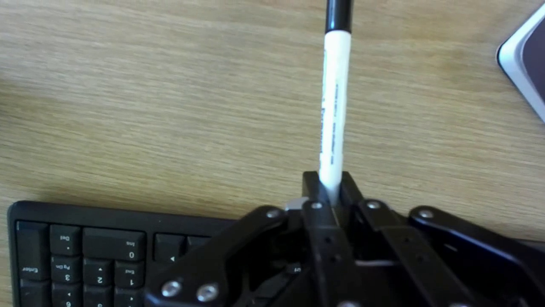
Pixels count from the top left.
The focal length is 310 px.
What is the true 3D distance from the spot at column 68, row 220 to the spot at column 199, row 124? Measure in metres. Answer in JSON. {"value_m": 0.094}
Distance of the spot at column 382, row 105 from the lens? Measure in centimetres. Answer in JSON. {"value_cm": 18.9}
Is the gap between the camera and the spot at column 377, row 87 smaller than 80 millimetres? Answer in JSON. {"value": false}
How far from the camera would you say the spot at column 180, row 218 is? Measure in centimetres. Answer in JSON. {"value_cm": 18.6}
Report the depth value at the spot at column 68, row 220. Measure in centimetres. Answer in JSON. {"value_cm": 18.2}
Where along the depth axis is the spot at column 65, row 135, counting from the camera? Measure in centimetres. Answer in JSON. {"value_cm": 18.3}
